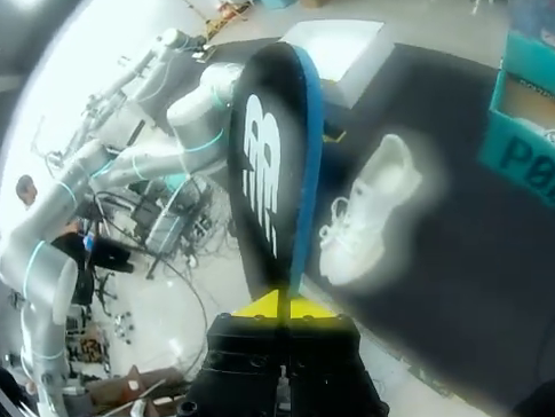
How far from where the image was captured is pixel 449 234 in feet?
1.18

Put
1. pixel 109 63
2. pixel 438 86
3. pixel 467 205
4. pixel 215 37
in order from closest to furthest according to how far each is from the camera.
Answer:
pixel 467 205 < pixel 438 86 < pixel 109 63 < pixel 215 37

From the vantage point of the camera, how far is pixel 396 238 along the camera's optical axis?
0.42m

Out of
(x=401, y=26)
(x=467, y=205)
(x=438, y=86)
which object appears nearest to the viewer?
(x=467, y=205)

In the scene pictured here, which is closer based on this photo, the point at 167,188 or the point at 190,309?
the point at 190,309

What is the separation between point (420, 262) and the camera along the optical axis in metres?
0.38

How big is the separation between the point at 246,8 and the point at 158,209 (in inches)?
183.71

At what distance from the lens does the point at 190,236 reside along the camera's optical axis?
1.99m

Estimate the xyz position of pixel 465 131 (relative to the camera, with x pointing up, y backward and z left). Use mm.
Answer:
(164, -383, -401)

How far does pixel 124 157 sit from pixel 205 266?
4.727ft

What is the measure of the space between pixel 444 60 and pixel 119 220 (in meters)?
4.10

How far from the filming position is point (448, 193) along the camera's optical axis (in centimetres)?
38.0

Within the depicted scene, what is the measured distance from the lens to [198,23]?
3477 millimetres

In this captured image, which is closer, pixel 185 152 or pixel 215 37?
pixel 185 152

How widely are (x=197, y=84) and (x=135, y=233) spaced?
1416 millimetres

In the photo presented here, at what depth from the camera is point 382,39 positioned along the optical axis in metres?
0.51

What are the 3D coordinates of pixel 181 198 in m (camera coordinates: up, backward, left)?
(0.086, -2.093, 0.880)

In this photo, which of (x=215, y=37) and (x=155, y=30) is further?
(x=215, y=37)

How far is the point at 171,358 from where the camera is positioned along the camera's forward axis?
5.717 feet

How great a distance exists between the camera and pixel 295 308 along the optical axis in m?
0.10

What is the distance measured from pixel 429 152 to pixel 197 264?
1.84 meters

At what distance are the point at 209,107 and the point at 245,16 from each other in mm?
4724

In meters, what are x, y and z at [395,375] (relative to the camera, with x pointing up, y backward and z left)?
(-0.756, -0.800, -0.519)
